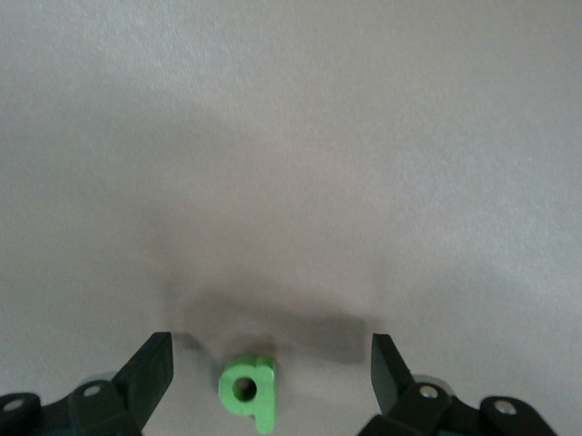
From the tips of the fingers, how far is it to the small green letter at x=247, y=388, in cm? 1.8
